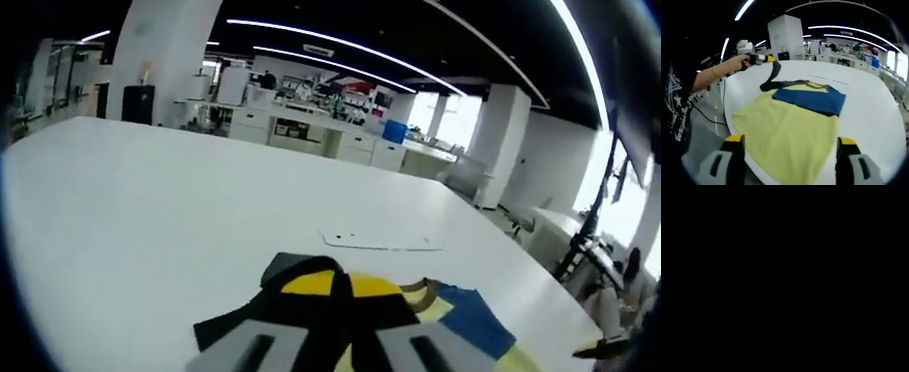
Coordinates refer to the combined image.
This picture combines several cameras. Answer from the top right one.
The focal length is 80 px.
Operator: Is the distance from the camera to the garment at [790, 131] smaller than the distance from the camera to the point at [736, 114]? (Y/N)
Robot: Y
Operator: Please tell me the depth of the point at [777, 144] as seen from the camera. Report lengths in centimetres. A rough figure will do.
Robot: 18 centimetres
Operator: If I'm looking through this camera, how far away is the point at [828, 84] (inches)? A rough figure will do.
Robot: 16 inches
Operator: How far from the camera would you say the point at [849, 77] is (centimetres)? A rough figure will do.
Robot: 47 centimetres
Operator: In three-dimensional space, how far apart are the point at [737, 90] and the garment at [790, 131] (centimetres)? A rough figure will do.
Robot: 54 centimetres
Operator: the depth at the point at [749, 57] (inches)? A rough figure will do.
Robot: 11 inches
